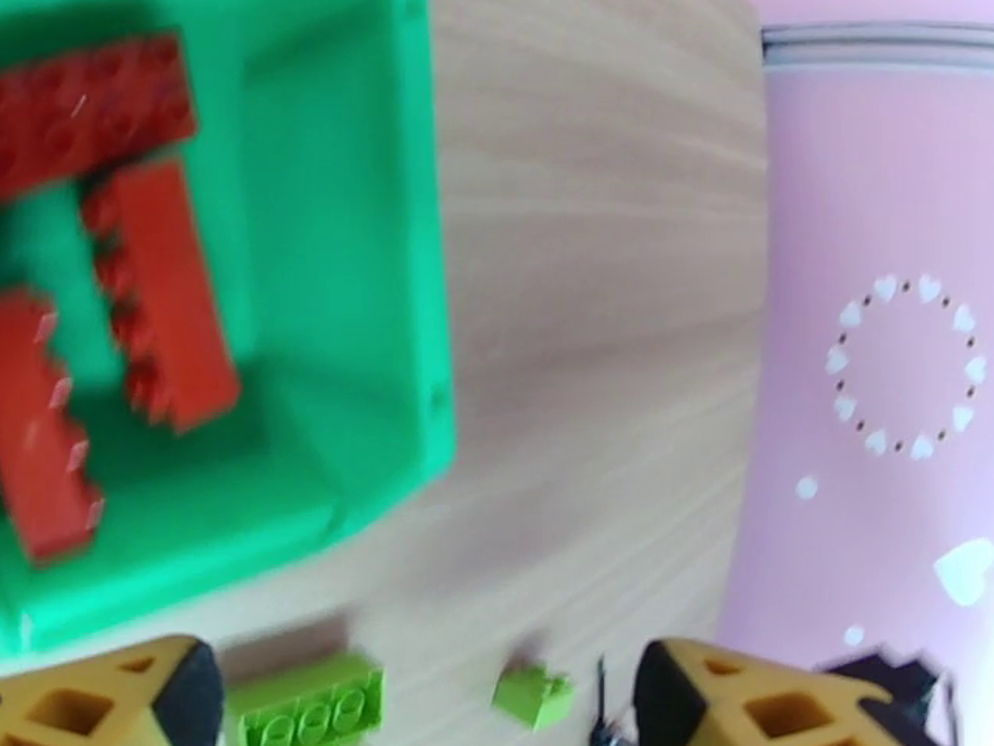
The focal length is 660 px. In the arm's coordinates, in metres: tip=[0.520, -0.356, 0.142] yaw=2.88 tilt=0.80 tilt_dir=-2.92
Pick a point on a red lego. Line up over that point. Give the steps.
Red lego: pixel (58, 118)
Where the gripper would land: (160, 482)
Gap right in the picture ~ -0.030 m
Gap up in the picture ~ 0.097 m
Picture right, in the arm's axes = (cos(yaw), sin(yaw)) = (cos(2.88), sin(2.88)) = (-0.966, 0.259)
Picture up, in the arm's axes = (-sin(yaw), cos(yaw)) = (-0.259, -0.966)
Move = gap right * picture right + gap up * picture up = -0.030 * (-0.966, 0.259) + 0.097 * (-0.259, -0.966) = (0.004, -0.101) m
Target = tip + move = (0.520, -0.356) + (0.004, -0.101) = (0.524, -0.457) m
Distance to move = sqrt(0.004**2 + (-0.101)**2) = 0.101 m
Lined up already (within 0.02 m)? 0.101 >= 0.02, so no
